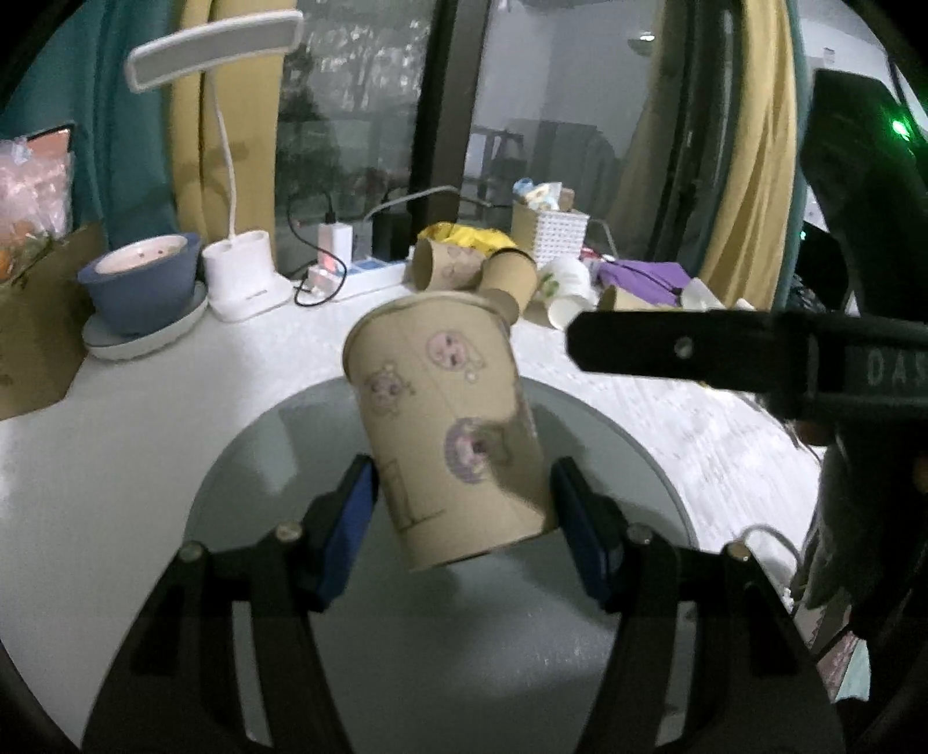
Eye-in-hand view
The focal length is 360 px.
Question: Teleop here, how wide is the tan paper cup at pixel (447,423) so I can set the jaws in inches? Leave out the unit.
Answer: 2.0

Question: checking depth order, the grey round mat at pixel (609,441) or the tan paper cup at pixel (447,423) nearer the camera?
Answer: tan paper cup

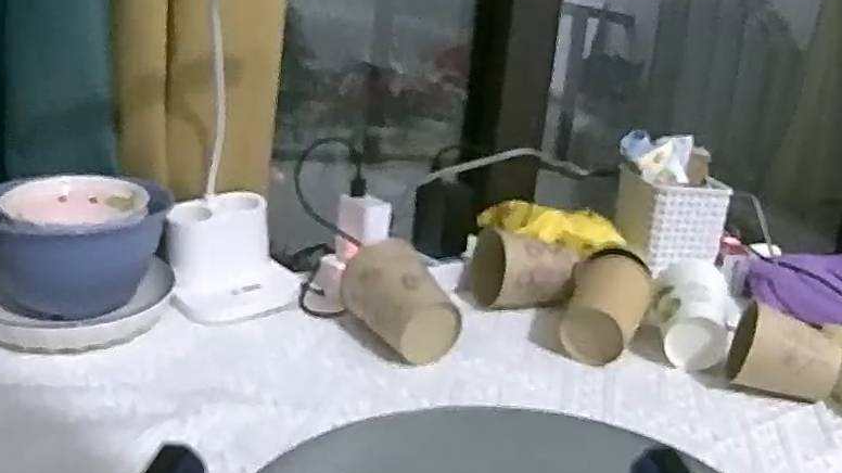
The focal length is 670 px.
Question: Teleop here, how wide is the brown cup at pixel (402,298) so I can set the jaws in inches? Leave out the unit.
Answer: 2.6

